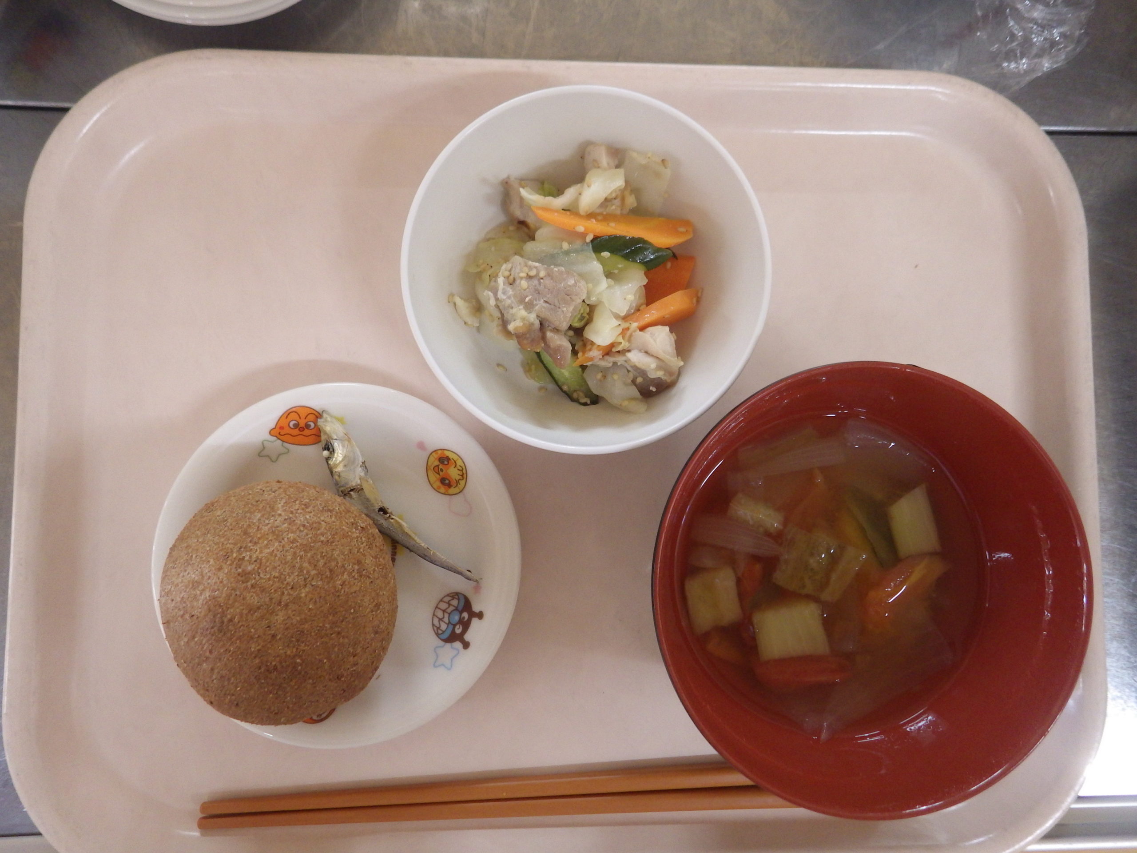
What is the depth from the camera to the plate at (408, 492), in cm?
27.1
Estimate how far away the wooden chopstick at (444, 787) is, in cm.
27.5
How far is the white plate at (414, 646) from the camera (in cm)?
27.1
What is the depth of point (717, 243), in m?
0.238
